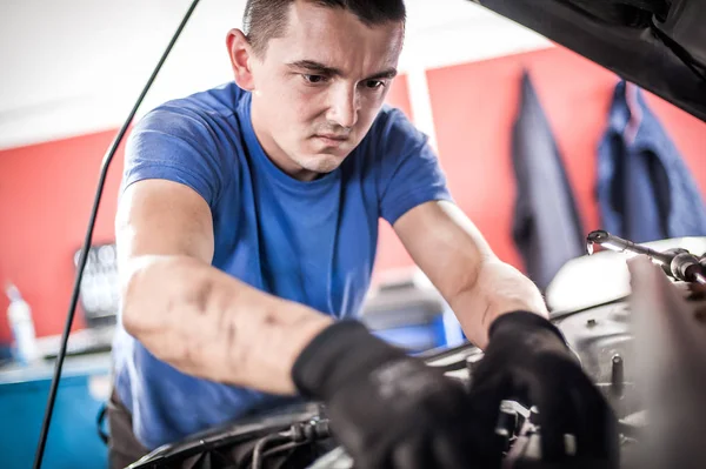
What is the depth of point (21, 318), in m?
1.385
